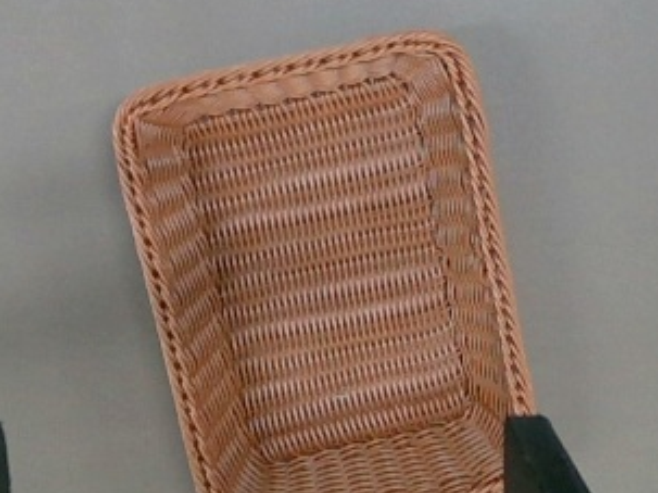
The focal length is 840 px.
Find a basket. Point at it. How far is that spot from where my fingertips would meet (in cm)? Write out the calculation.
Where the fingertips would meet: at (258, 433), depth: about 16.4 cm
Basket: at (311, 200), depth: about 62.3 cm
Ahead = object depth - fingertip depth = 62.3 - 16.4 = 45.9 cm
Right of the fingertips: about 0.9 cm
Down from the fingertips: about -0.5 cm
Straight-line distance = sqrt(ahead^2 + right^2 + down^2) = sqrt(45.9^2 + 0.9^2 + (-0.5)^2) = 45.9 cm
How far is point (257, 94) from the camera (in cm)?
59.4
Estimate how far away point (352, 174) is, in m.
0.619
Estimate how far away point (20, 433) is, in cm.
65.8
